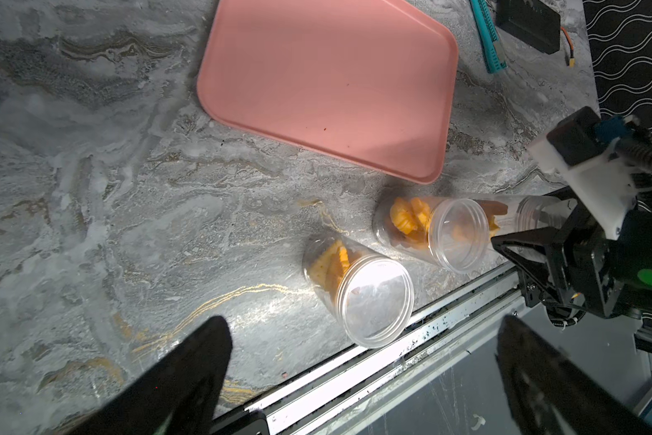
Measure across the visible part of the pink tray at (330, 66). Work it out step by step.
Real span ≈ 30.9 cm
Edge pixels: (215, 17), (453, 88)
Span in pixels = √((453 - 215)² + (88 - 17)²) = 248 px
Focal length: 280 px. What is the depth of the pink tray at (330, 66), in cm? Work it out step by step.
Depth = focal length × real span / span in pixels = 280 × 30.9 / 248 = 34.9 cm
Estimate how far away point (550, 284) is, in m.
0.25
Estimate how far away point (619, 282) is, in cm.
22.0
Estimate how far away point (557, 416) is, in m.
0.07
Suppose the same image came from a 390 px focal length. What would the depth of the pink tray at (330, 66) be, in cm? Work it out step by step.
Depth = focal length × real span / span in pixels = 390 × 30.9 / 248 = 48.6 cm
